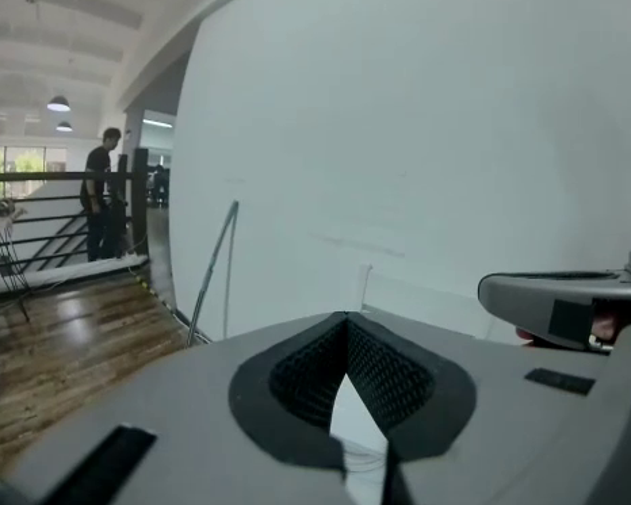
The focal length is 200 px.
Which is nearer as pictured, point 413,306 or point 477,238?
point 477,238

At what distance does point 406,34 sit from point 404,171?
388mm

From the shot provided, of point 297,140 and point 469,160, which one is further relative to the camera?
point 297,140

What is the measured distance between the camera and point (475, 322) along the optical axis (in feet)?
1.255

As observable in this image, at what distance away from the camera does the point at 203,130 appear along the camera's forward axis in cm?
81.0

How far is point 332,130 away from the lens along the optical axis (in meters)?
0.491

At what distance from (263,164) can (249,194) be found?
0.398 ft

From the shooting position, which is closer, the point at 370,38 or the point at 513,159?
the point at 513,159

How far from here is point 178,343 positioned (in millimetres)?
1130

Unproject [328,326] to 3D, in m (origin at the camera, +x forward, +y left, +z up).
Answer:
(0.099, -0.006, -0.036)

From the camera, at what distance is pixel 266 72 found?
1.847ft

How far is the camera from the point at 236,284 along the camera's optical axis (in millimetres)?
859

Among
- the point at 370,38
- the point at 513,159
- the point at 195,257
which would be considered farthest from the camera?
the point at 195,257

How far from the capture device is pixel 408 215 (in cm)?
44.4

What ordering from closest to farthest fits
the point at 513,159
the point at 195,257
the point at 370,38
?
1. the point at 513,159
2. the point at 370,38
3. the point at 195,257

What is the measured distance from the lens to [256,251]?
743 mm

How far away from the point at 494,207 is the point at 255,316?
2.872ft

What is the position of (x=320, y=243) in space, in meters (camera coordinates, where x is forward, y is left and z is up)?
(0.591, -0.013, 0.027)

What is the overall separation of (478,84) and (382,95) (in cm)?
23.9

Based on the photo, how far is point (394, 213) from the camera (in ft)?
1.509

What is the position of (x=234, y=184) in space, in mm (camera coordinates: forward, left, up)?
(740, 315, 251)

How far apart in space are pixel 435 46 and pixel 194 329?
1.319m

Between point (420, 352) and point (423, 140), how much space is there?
47.5cm
